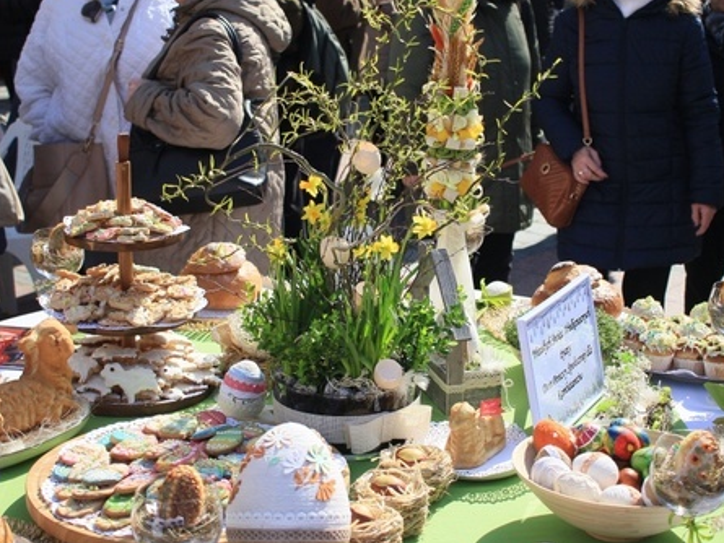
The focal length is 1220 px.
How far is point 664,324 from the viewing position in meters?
2.79

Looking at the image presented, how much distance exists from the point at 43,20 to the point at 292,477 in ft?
9.66

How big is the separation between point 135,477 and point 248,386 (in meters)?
0.34

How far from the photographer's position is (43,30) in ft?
13.8

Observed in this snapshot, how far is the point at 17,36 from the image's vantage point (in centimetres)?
697

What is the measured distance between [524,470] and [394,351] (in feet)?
1.13

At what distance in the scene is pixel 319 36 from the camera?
15.6 ft

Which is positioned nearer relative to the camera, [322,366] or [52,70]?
[322,366]

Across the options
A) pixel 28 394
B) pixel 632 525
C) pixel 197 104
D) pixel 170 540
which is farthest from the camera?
pixel 197 104

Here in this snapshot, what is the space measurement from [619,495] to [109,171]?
2.69 metres

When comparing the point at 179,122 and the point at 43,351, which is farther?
the point at 179,122

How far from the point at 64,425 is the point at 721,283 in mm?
1415

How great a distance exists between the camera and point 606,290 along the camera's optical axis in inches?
114

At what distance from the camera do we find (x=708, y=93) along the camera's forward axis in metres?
3.83

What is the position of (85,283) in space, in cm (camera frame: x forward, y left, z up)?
(248, 56, -2)

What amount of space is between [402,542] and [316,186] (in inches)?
25.2

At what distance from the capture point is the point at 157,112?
372 cm

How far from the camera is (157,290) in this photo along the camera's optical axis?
8.18ft

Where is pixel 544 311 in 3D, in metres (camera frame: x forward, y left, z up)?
(2.30, -0.35, -0.08)

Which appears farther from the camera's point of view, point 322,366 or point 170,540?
point 322,366

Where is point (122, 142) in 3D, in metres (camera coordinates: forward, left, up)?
(2.38, 0.47, 0.25)

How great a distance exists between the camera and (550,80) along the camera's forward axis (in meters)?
4.07

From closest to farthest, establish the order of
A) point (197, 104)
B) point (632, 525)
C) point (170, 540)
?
point (170, 540)
point (632, 525)
point (197, 104)
